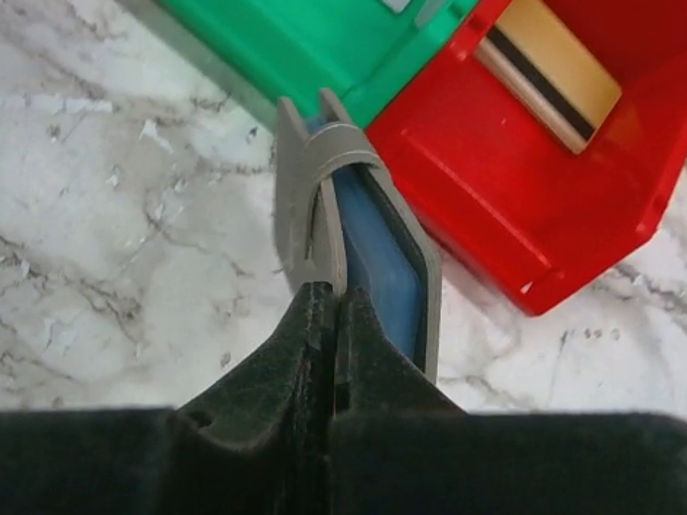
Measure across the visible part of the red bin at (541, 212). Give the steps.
Actual size ≈ 11.8 cm
Edges: (471, 16), (675, 186)
Apparent size = √((675 - 471)² + (186 - 16)²) = 266 px
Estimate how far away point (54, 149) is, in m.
0.263
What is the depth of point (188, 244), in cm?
27.5
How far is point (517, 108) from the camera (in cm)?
35.3
